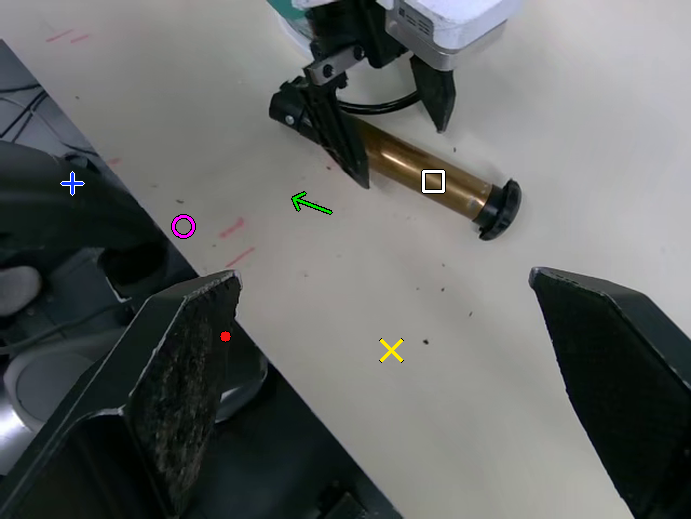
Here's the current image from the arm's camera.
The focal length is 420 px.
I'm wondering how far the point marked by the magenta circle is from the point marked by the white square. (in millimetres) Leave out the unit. 169
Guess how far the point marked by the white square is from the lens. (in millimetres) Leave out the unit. 279
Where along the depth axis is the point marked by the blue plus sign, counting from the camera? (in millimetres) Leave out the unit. 469
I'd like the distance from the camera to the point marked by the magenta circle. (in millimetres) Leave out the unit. 278
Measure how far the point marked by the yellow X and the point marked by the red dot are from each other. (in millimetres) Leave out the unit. 190
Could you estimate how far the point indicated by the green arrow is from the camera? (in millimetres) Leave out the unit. 290
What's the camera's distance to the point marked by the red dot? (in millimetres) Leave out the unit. 92
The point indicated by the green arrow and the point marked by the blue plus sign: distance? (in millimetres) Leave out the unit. 328
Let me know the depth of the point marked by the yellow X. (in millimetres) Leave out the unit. 268
